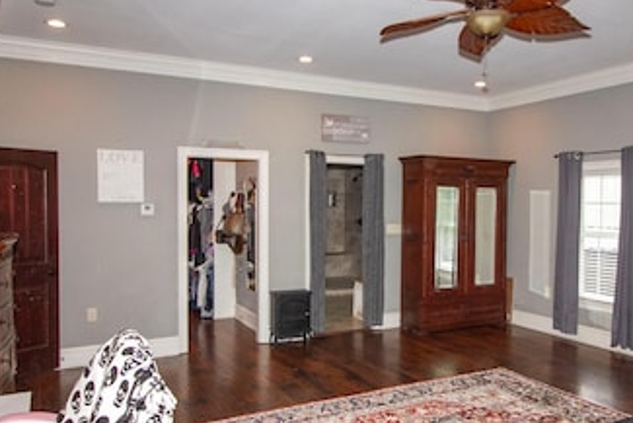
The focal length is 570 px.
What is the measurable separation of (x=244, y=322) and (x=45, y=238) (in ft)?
8.24

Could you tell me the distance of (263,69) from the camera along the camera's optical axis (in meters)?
5.94

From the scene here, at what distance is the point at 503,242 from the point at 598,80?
221 centimetres

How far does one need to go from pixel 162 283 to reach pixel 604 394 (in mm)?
4108

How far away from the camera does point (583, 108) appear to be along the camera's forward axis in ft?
19.1

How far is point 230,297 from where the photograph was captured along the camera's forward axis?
24.6 ft

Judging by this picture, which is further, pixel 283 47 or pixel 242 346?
pixel 242 346

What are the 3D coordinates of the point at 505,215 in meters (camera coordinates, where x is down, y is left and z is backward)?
(0.05, -2.35, -6.76)

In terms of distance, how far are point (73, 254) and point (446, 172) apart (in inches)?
151

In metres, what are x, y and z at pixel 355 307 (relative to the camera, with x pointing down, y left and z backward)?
(1.26, -0.55, -7.47)

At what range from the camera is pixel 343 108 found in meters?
6.47

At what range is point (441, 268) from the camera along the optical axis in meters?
6.45

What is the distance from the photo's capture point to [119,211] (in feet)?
18.4

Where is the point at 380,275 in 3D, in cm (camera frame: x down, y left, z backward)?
(75, -78, -661)

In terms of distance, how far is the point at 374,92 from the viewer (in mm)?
6544

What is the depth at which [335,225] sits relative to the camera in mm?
8699

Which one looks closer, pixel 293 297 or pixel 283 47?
pixel 283 47

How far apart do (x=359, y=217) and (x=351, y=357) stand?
329cm

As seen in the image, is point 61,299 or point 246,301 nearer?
point 61,299

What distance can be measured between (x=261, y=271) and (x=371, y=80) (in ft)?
7.91

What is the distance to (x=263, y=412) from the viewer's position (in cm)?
415
